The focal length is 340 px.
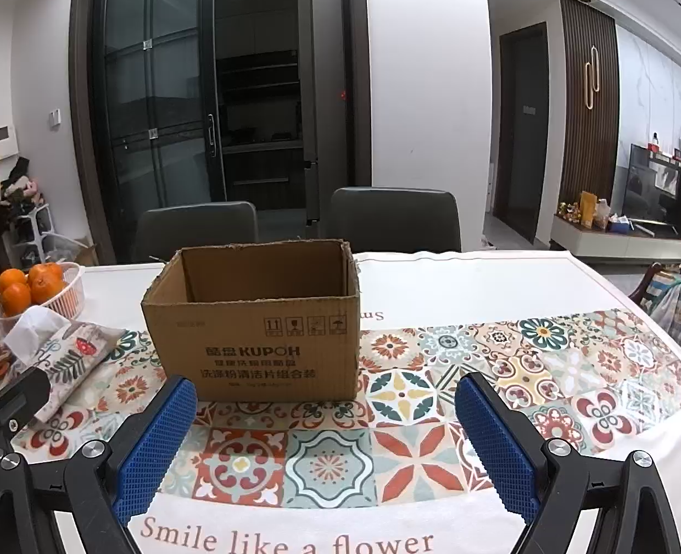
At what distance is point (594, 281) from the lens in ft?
2.132

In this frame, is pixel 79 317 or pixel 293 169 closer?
pixel 79 317

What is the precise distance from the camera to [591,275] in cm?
67.5

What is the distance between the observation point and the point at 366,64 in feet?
4.153

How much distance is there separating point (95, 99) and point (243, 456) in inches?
77.06

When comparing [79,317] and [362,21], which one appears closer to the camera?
[79,317]

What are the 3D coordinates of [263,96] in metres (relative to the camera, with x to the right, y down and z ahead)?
(-0.781, -1.895, 3.126)

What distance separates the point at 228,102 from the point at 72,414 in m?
3.564

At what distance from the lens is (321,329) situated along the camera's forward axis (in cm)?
33.7

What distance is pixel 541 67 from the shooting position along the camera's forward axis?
7.334 ft

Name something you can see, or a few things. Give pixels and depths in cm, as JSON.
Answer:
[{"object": "open brown cardboard box", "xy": [256, 323], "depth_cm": 32.9}]

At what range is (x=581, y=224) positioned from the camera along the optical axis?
7.009ft

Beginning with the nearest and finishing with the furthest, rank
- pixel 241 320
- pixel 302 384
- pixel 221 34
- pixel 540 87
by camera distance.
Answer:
pixel 241 320 < pixel 302 384 < pixel 540 87 < pixel 221 34

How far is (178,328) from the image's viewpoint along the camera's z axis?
1.067 ft

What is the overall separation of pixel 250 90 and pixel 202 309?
3483mm

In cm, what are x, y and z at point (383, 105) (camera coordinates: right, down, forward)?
(19.8, -76.1, 136.2)

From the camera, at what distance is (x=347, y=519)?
0.830 feet
